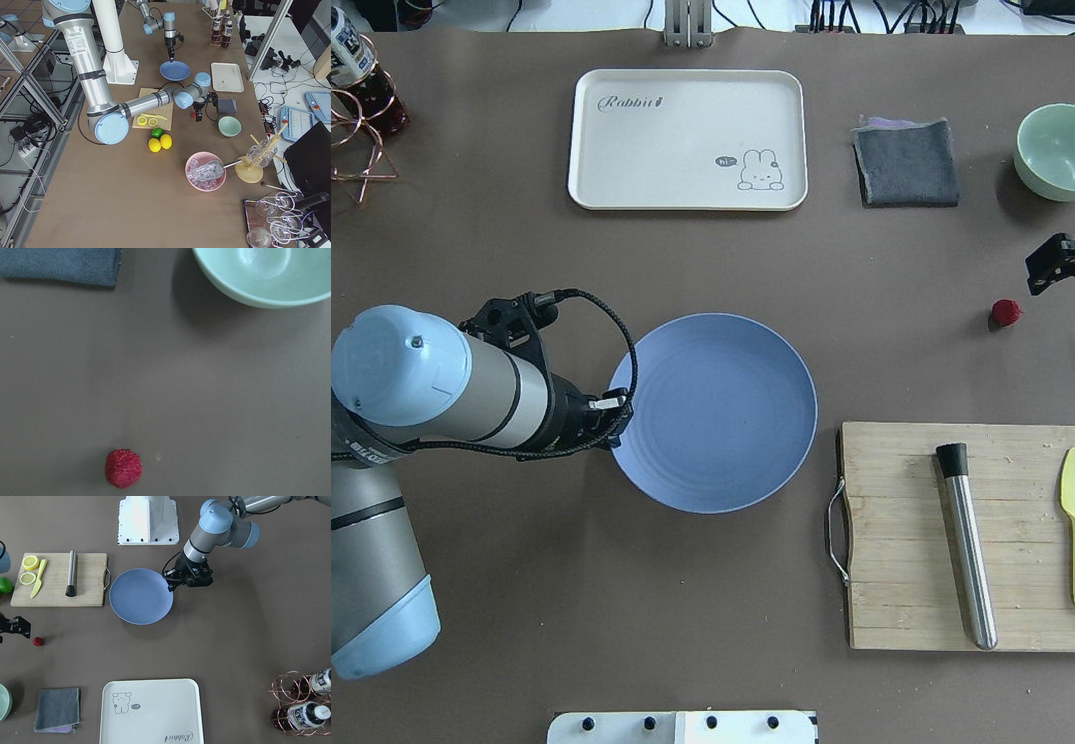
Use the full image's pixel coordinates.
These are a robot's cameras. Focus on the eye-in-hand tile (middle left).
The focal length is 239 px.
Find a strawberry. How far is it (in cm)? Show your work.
Location: (123, 468)
Edges: (105, 468), (142, 468)
Size in the image = 142 - 105 = 37 px
Real size ≈ 3.2 cm
Depth = focal length · real size / size in the image = 239 · 3.2 / 37 = 20.7 cm
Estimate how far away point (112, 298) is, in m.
0.222
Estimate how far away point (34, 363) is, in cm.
22.4
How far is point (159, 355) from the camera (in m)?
0.217
